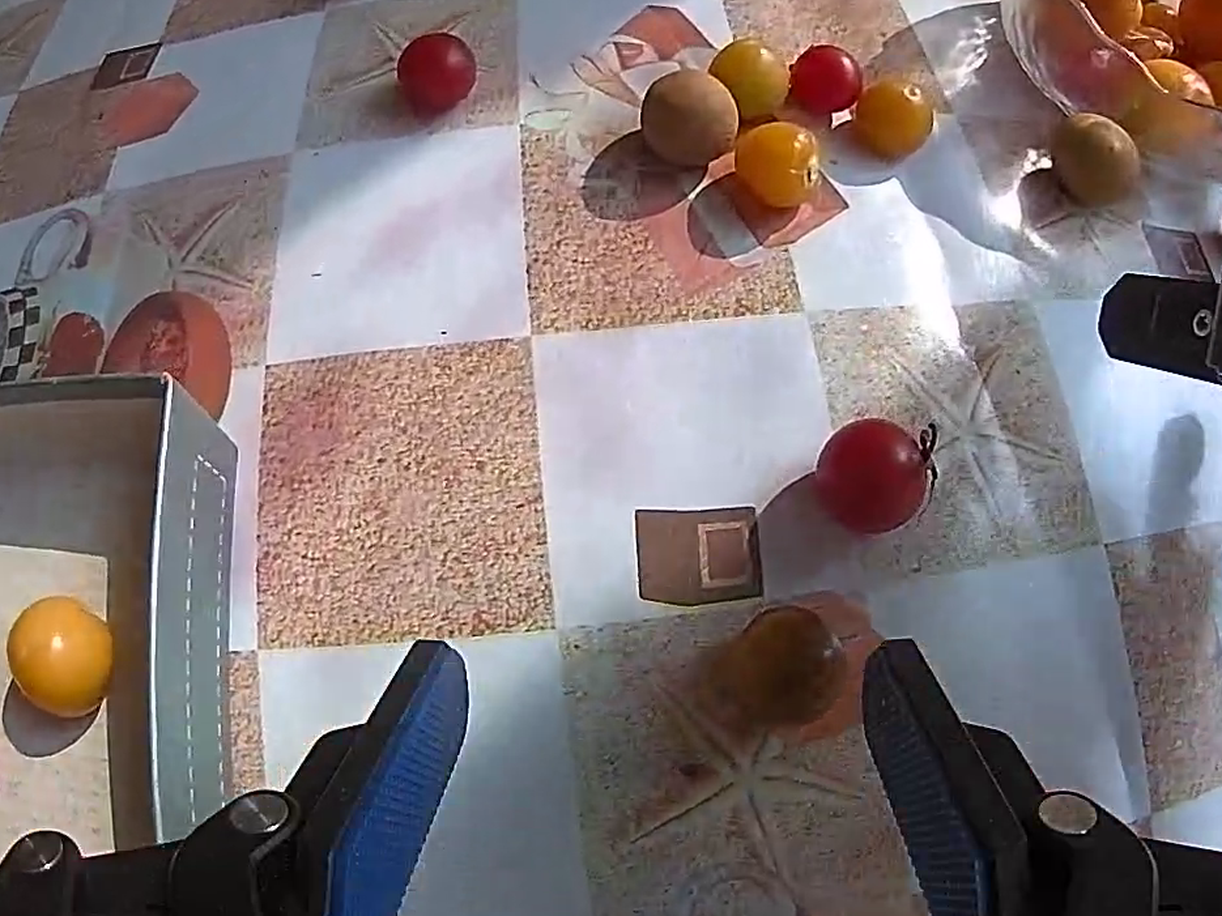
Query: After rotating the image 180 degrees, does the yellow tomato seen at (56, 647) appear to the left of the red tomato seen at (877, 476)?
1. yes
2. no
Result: 2. no
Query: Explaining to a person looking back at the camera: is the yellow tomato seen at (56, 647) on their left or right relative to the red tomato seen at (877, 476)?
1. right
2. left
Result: 1. right
